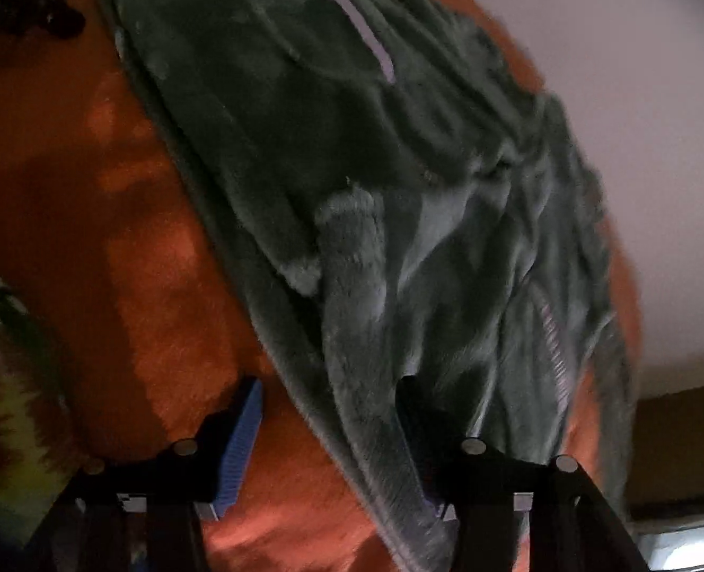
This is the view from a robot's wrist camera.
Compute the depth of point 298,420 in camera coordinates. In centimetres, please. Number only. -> 11.7
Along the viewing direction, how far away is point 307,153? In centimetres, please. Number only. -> 14.1
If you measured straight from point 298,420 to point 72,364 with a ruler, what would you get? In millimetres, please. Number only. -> 87
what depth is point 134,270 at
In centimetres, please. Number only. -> 9.7
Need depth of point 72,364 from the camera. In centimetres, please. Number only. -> 7.7
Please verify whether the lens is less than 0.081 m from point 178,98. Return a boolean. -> false
